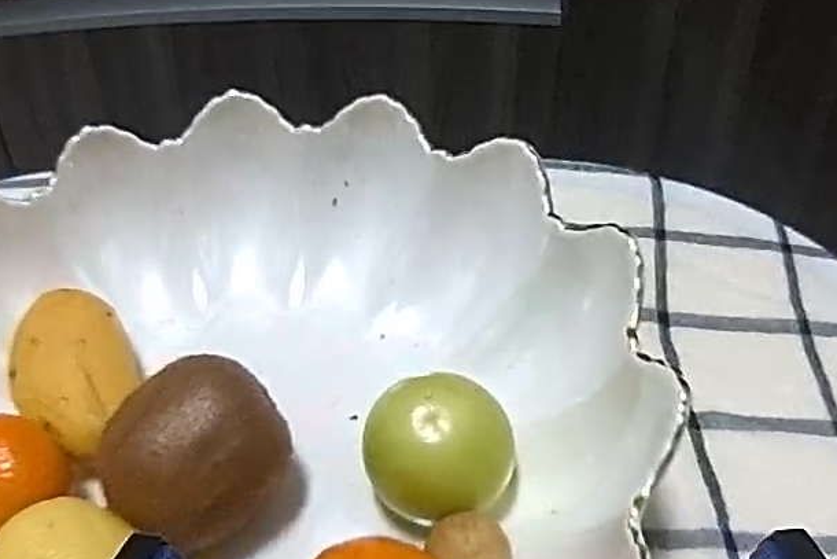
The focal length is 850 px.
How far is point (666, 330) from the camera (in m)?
0.347
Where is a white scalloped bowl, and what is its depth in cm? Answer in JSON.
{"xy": [342, 254], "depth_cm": 34.8}
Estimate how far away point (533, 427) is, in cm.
28.8
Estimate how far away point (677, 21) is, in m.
0.710
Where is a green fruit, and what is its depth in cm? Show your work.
Position in the image: (434, 441)
Edge pixels: (364, 465), (510, 426)
Size in pixels = sqrt((510 - 364)^2 + (465 - 426)^2) = 151 px
Real size ≈ 4.6 cm
Depth = focal length * real size / size in pixels = 850 * 4.6 / 151 = 25.9 cm
